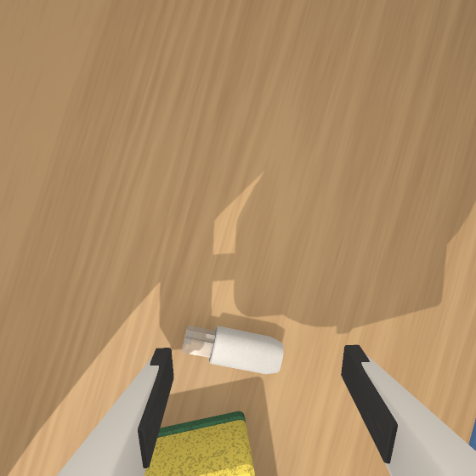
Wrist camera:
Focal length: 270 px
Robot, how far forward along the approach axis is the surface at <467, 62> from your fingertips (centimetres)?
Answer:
7.5 cm.
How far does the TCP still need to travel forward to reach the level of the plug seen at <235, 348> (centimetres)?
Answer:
0.6 cm or so.
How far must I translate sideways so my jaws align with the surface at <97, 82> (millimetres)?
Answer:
That's 82 mm left.
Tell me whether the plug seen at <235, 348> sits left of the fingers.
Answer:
yes
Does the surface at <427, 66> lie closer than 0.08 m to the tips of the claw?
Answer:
no
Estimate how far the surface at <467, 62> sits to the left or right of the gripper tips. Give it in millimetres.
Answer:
128 mm right to line up with the surface at <467, 62>.
